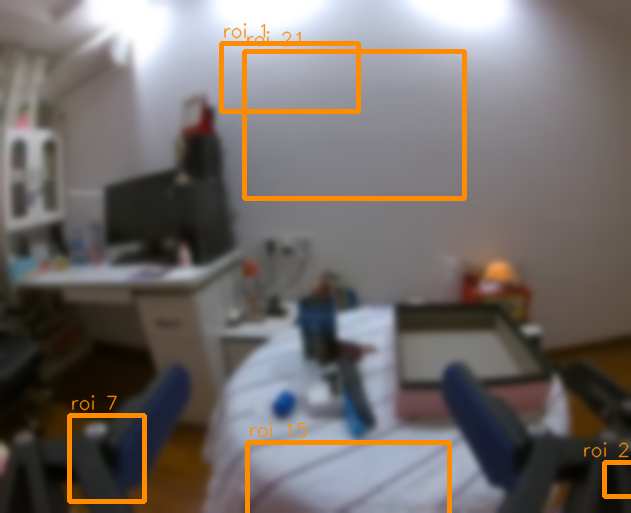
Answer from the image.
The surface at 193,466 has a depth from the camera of 97 centimeters.
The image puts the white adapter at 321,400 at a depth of 38 centimeters.
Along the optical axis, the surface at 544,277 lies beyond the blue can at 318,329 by 87 centimeters.
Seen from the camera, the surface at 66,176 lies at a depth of 167 centimeters.
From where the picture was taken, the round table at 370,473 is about 26 centimeters away.
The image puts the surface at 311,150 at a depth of 143 centimeters.
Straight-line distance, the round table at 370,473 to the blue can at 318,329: 26 centimeters.
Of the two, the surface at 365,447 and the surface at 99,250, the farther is the surface at 99,250.
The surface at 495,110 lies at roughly 126 centimeters from the camera.
